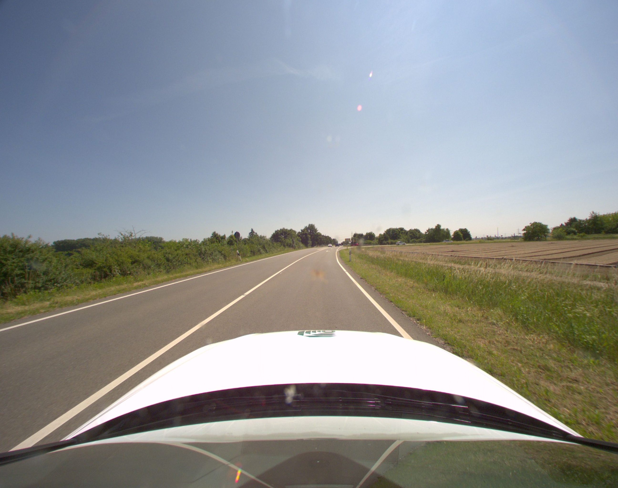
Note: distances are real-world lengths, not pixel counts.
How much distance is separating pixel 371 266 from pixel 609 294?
1141 centimetres

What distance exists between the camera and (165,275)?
1220 cm

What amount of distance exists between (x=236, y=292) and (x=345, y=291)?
3.51 metres

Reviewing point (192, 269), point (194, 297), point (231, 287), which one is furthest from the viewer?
point (192, 269)

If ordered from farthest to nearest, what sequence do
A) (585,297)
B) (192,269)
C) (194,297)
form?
1. (192,269)
2. (194,297)
3. (585,297)

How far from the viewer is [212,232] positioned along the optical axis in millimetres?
44618

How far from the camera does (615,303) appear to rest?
401 cm

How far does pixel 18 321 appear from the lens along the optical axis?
15.5 feet

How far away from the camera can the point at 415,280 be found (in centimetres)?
946

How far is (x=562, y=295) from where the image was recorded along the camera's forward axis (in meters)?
4.44

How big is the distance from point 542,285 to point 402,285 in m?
3.92

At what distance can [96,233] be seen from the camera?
2387cm

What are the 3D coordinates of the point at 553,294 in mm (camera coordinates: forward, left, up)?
(4653, -4821, -1029)

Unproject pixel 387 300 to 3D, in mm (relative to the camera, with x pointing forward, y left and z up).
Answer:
(6339, -2021, -1553)

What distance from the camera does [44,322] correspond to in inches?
184

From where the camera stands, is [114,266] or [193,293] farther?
[114,266]

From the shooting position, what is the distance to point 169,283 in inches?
368

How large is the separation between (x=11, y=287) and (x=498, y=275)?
1513 cm

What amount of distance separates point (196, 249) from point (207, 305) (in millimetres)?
15521

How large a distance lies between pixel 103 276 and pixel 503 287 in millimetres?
15125

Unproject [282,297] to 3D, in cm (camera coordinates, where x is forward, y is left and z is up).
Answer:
(657, 87, -155)

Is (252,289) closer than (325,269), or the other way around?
(252,289)

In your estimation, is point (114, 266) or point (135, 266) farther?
point (135, 266)
